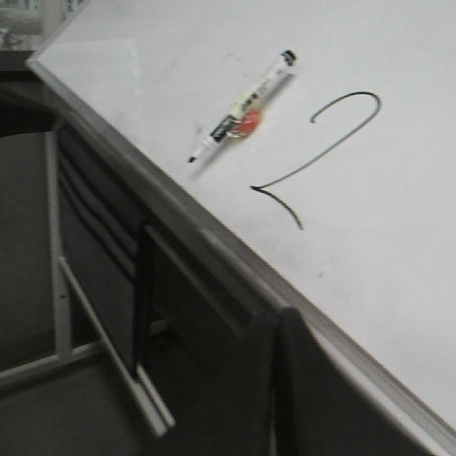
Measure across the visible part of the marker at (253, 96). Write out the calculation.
Real size ≈ 12.5 cm
Opposite edges: (201, 153), (294, 54)
Apparent size = √((294 − 201)² + (153 − 54)²) = 136 px
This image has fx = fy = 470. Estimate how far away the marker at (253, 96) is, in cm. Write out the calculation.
Distance from the camera = focal length × real size ÷ apparent size = 470 × 12.5 ÷ 136 = 43.2 cm
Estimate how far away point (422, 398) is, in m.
0.263
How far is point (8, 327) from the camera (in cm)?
116.8
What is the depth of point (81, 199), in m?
0.815
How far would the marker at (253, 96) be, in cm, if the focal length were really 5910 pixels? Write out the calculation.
Distance from the camera = focal length × real size ÷ apparent size = 5910 × 12.5 ÷ 136 = 543.2 cm
